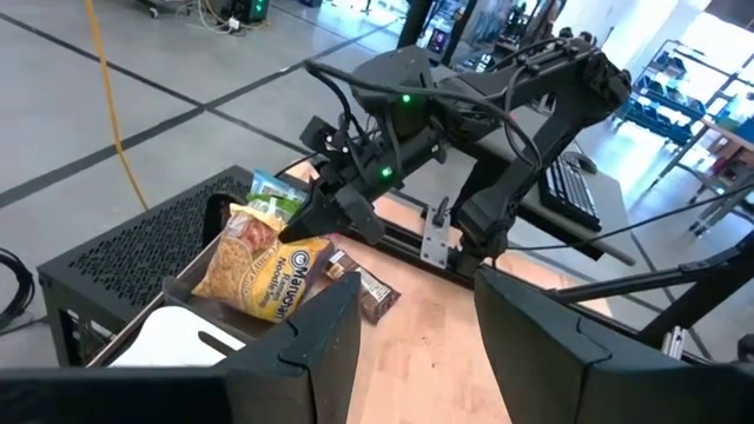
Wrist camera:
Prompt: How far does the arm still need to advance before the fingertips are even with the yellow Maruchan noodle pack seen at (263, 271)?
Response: 29.0 centimeters

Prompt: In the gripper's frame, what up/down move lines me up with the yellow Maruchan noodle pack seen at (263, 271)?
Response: down 15.3 centimeters

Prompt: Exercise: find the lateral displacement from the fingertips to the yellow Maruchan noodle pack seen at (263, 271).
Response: left 14.4 centimeters

